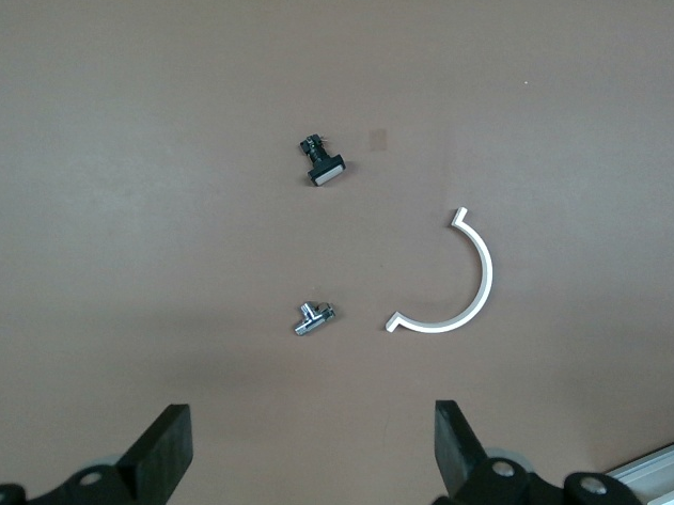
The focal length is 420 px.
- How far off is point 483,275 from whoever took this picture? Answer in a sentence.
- I'd say 56 cm.
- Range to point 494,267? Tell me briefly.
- Close to 57 cm.
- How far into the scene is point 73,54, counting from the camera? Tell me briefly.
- Close to 59 cm.
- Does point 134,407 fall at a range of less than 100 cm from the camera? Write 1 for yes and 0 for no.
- 1
